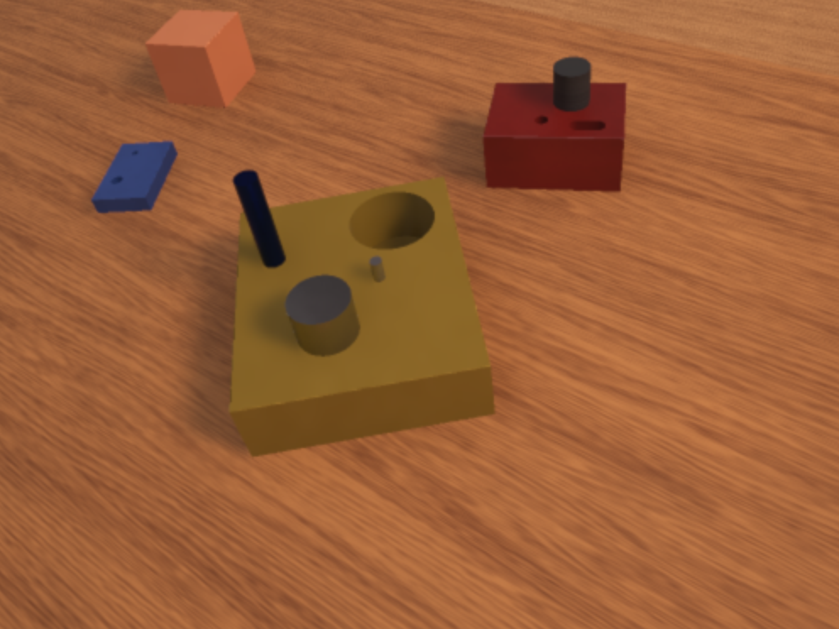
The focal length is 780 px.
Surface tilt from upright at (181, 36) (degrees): 89
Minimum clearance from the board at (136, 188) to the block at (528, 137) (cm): 21.9
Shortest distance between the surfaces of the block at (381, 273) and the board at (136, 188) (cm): 9.8
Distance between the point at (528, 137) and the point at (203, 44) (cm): 25.4
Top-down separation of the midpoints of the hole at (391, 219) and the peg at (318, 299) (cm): 8.1
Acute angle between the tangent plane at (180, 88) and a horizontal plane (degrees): 90
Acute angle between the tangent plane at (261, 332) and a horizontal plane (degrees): 0
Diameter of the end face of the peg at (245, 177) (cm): 1.2
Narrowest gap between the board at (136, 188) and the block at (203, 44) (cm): 5.8
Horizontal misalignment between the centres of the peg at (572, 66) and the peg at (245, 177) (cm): 20.4
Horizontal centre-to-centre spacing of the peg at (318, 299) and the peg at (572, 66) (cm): 21.5
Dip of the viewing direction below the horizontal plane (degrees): 48
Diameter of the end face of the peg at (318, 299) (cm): 3.0
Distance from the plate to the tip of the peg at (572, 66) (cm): 2.4
